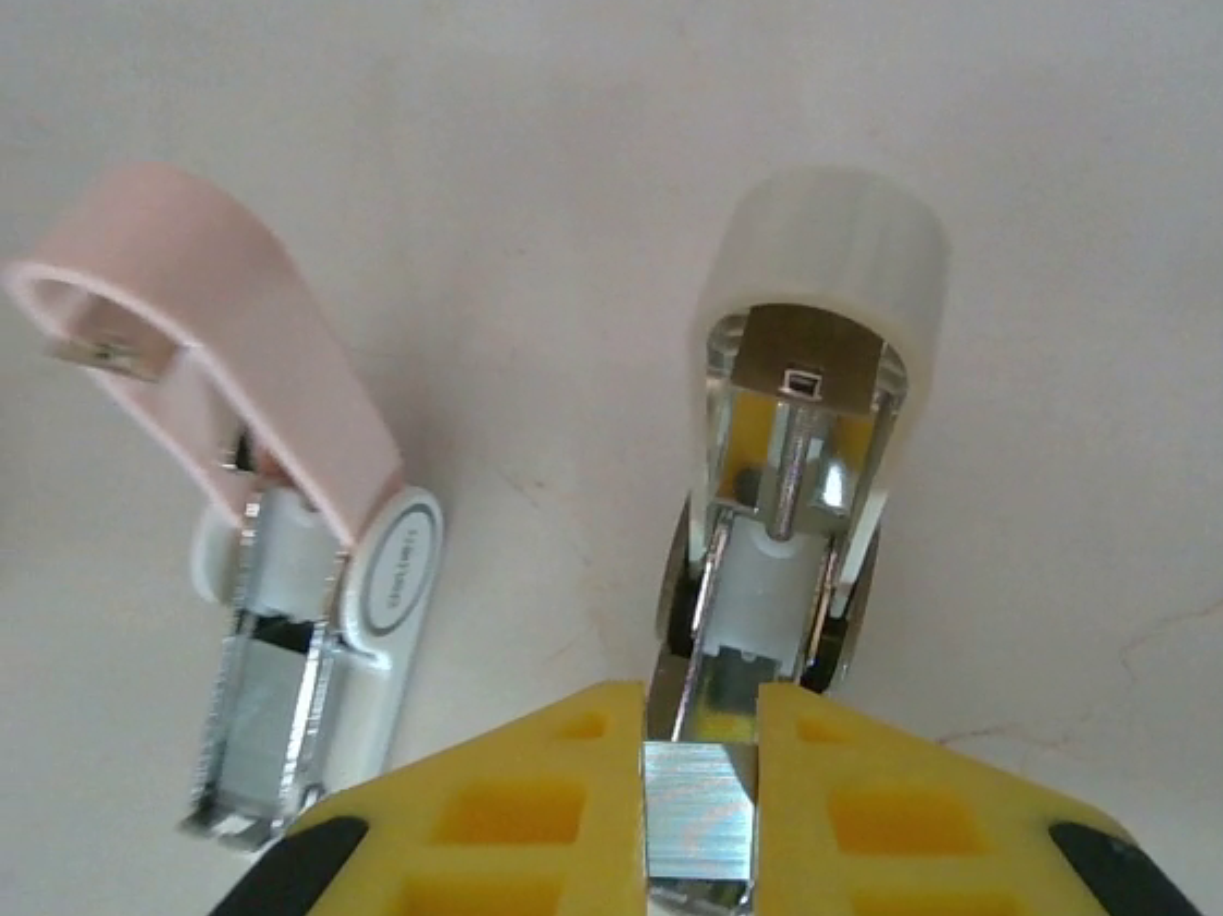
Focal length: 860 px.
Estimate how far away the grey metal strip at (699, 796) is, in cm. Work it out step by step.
True span: about 1.6 cm
Opposite edges: (699, 742), (699, 877)
Span in pixels = 877 - 742 = 135 px
Depth = focal length * true span / span in pixels = 860 * 1.6 / 135 = 10.2 cm
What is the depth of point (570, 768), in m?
0.071
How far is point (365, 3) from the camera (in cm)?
15.5
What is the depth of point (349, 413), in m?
0.111
